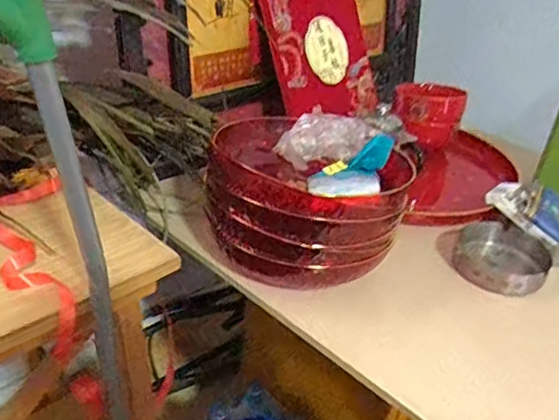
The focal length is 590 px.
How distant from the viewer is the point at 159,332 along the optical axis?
3.677 feet

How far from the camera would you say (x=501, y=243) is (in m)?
0.685

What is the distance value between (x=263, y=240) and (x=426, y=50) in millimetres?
1653

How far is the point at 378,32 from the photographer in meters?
1.009

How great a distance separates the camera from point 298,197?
52.3 centimetres

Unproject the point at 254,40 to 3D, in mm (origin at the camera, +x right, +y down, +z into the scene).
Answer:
(-34, -225, 786)

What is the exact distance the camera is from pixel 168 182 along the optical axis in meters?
0.741

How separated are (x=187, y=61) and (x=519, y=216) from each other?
1.430 ft

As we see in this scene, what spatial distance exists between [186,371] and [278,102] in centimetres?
58.7

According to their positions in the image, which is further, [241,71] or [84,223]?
[241,71]

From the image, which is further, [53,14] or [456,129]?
[456,129]

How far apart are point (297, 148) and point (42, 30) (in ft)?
1.074

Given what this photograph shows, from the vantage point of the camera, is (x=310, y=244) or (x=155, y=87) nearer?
(x=310, y=244)

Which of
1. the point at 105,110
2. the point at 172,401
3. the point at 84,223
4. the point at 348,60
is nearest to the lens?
the point at 84,223

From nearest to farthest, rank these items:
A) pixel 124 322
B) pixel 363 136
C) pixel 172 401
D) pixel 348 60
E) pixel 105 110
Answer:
pixel 124 322 → pixel 105 110 → pixel 363 136 → pixel 348 60 → pixel 172 401

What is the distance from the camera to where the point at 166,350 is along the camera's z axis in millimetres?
1125

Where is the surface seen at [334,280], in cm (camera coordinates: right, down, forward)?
(5.4, 7.0, 58.3)

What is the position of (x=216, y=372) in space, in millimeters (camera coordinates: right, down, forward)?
(-123, 314, 1127)

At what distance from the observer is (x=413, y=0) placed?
103.2 centimetres

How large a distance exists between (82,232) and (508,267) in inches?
18.50

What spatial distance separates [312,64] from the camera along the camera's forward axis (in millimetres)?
834

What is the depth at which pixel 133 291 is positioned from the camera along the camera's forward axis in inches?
20.61

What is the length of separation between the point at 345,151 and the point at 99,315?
32.6cm
